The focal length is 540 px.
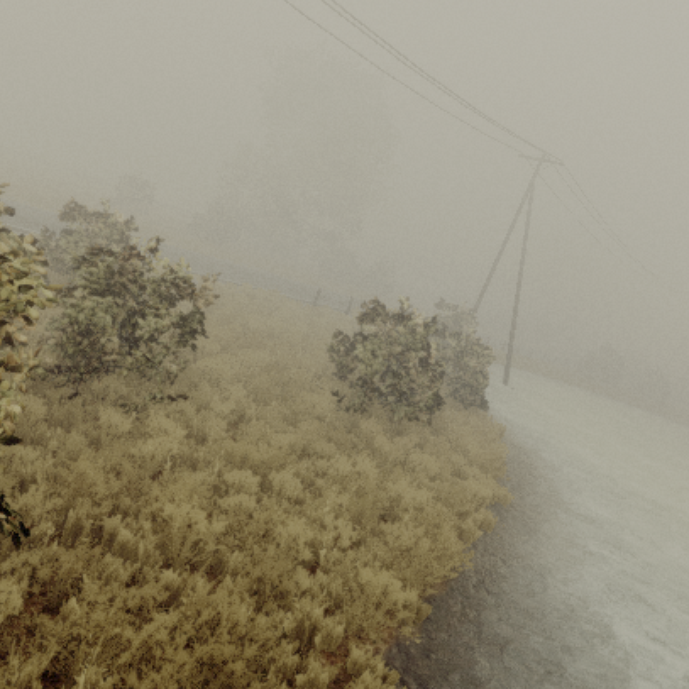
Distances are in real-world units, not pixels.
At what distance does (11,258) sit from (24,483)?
9.15 ft

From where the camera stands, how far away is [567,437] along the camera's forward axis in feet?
69.3

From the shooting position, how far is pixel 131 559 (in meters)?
5.87

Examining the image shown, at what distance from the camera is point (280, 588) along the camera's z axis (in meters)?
5.70

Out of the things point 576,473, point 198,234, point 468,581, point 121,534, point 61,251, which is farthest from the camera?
point 198,234

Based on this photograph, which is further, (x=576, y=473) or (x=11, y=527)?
(x=576, y=473)

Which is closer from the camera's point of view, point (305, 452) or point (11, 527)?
point (11, 527)

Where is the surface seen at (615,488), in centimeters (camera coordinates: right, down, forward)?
(818, 428, 1606)

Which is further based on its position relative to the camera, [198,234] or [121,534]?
[198,234]

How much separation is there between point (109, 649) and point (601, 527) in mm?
11043

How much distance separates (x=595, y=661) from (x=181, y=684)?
5563 mm

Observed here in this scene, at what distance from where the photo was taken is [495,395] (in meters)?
24.1

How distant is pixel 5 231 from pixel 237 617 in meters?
6.44

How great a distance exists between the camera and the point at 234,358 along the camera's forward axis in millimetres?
13010

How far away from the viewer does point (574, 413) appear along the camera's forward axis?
28144 millimetres

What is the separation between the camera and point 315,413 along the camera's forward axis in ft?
36.6

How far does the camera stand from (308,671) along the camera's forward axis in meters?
5.04

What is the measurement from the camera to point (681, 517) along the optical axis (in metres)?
15.9

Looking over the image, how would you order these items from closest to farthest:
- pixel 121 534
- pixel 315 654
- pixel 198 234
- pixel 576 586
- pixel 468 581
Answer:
pixel 315 654
pixel 121 534
pixel 468 581
pixel 576 586
pixel 198 234

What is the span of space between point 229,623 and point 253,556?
4.50 feet

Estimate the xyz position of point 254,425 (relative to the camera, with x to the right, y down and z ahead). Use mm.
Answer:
(-1512, 1367, 9746)

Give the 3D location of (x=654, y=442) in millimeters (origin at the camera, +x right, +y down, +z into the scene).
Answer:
(17023, 5321, 28868)
